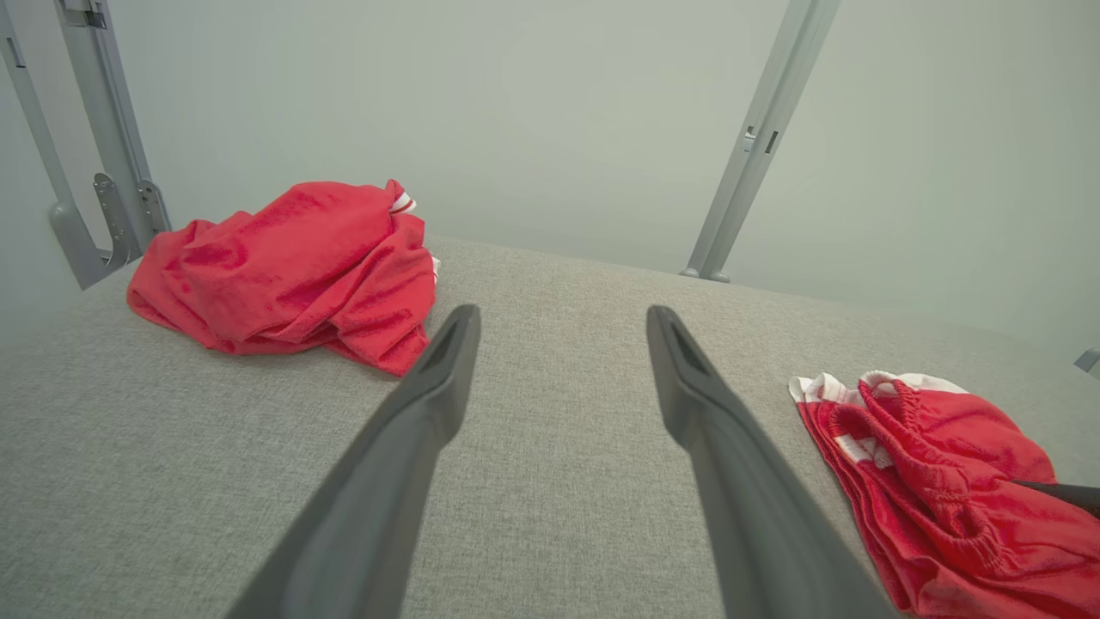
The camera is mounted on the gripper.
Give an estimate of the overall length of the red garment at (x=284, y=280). The object referred to as the red garment at (x=284, y=280) is roughly 19.7 cm long.
